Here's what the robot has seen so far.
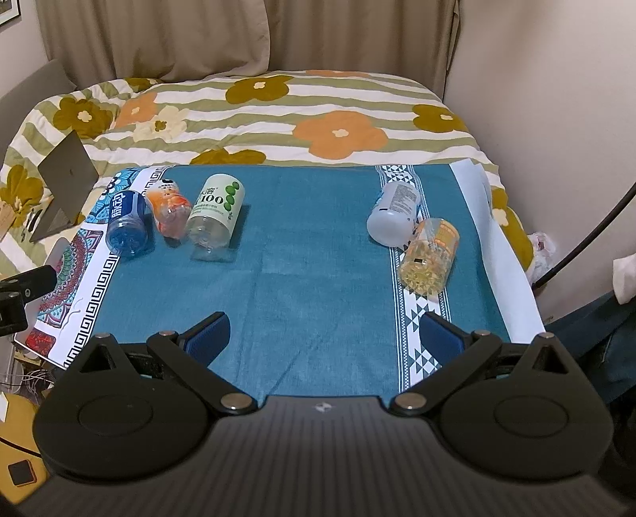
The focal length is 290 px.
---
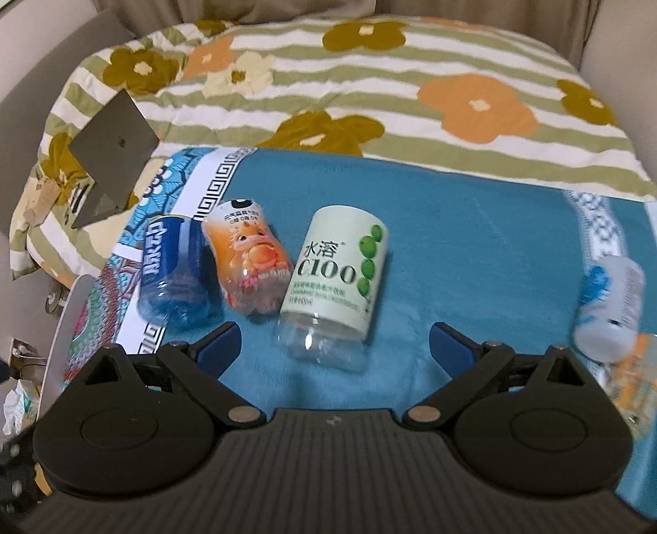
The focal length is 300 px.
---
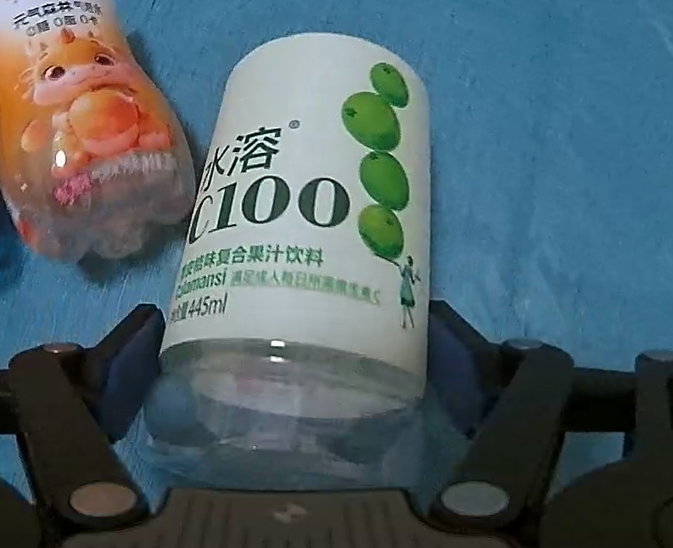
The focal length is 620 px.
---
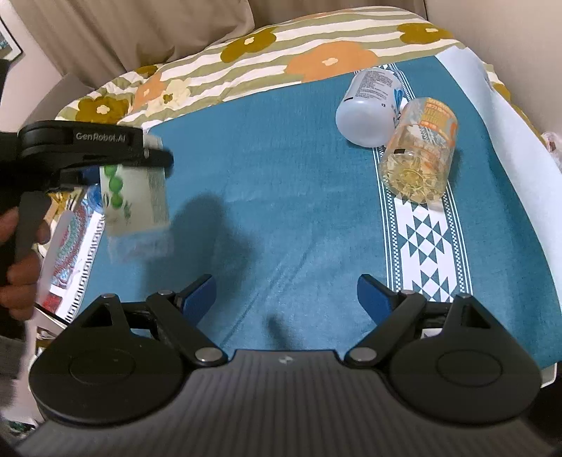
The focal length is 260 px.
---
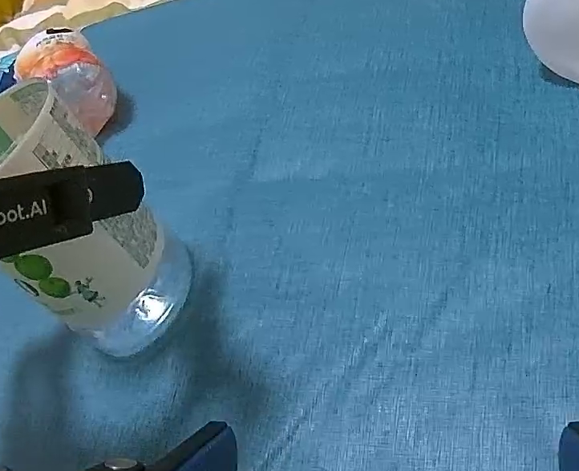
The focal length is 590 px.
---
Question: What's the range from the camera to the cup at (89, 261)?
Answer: The camera sees the cup at (89, 261) at a depth of 214 millimetres.

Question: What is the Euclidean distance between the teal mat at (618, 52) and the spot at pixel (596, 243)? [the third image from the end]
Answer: A string stretched from the teal mat at (618, 52) to the spot at pixel (596, 243) would measure 76 millimetres.

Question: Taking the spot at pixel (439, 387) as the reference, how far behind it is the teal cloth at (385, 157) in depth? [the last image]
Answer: The teal cloth at (385, 157) is farther from the camera than the spot at pixel (439, 387) by 72 millimetres.

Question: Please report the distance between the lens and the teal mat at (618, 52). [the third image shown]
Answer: The distance between the camera and the teal mat at (618, 52) comes out to 215 millimetres.

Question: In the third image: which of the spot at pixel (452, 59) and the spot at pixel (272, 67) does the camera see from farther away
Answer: Of the spot at pixel (452, 59) and the spot at pixel (272, 67), the more distant from the viewpoint is the spot at pixel (452, 59).

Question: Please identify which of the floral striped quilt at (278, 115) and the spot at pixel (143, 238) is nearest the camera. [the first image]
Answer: From the camera's viewpoint, the closer of the floral striped quilt at (278, 115) and the spot at pixel (143, 238) is the spot at pixel (143, 238).

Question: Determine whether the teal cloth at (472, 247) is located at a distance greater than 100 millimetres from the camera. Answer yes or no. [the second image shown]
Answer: Yes

